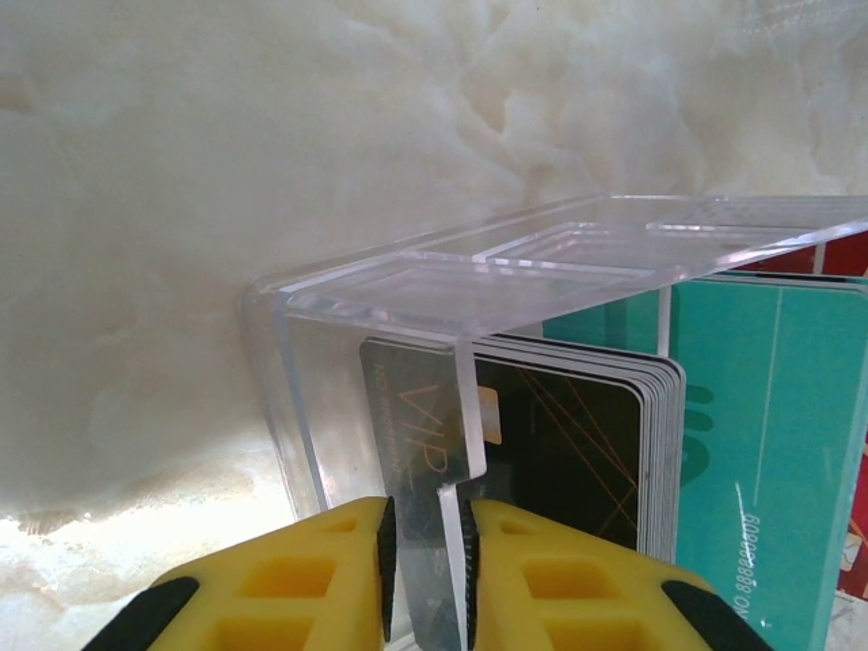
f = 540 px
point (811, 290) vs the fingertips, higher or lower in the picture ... Higher
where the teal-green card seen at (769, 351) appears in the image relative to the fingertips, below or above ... Above
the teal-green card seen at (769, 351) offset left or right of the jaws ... Right: 5.8 cm
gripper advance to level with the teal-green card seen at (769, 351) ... 1.1 cm
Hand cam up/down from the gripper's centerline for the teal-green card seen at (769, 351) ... Up
